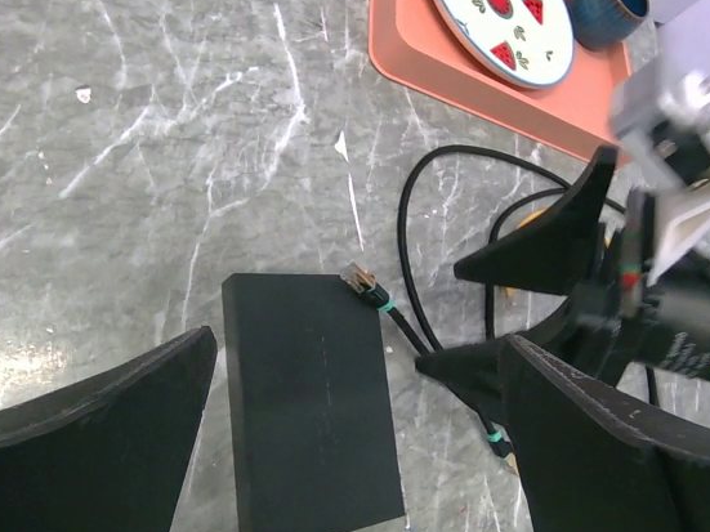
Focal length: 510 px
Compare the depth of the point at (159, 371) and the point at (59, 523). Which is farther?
The point at (159, 371)
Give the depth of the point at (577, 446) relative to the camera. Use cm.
8.8 cm
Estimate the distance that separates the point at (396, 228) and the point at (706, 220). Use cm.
23.8 cm
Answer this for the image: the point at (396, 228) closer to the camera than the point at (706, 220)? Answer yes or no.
No
